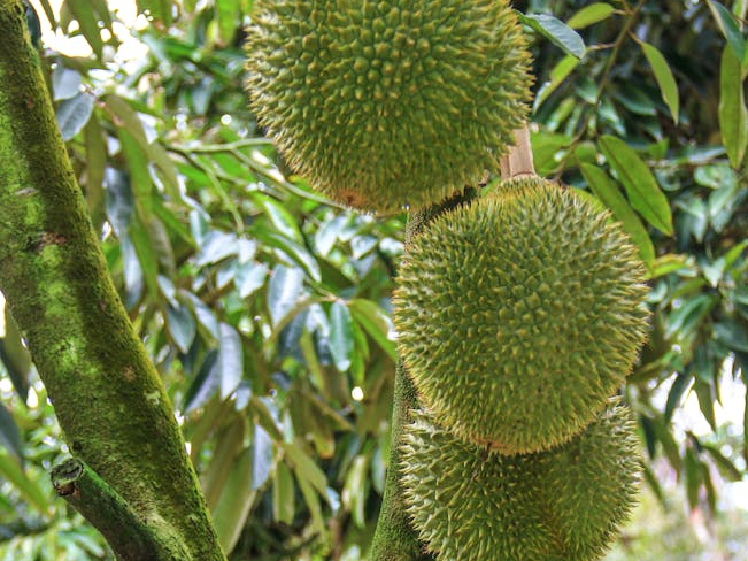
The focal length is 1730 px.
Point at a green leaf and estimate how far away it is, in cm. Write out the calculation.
Position in the image: (733, 107)
Edge pixels: (727, 44), (737, 168)
Apparent size = √((737 − 727)² + (168 − 44)²) = 124 px
Physical size ≈ 11.0 cm
Depth = focal length × physical size ÷ apparent size = 1730 × 11.0 ÷ 124 = 153.5 cm
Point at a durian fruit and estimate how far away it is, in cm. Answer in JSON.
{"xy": [386, 56], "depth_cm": 109.8}
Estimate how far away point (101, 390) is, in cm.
116.2
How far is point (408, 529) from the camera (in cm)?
119.4
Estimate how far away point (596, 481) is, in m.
1.207
